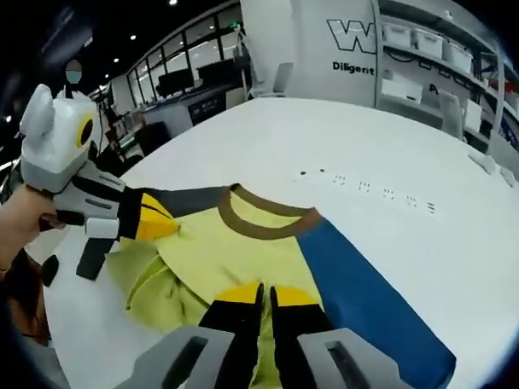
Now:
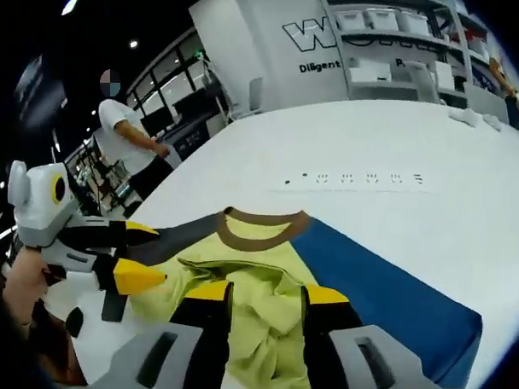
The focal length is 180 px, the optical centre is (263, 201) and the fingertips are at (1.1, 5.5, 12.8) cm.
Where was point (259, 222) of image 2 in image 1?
[267, 208]
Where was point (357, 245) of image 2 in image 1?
[362, 258]
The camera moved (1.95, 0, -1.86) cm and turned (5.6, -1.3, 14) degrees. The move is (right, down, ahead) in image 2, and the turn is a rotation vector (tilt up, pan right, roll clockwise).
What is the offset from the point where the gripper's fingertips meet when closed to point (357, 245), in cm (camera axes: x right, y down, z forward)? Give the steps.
In image 1: (362, 258)
Lens distortion: too large to triangulate
Depth ≈ 17.8 cm
Right of the camera ≈ 10.5 cm
Down from the camera ≈ 4.9 cm
Offset = (right, down, depth) − fingertips = (10.5, 4.9, 17.8) − (1.1, 5.5, 12.8) = (9.4, -0.6, 5.0) cm
If I closed now, would that point be between the fingertips? no
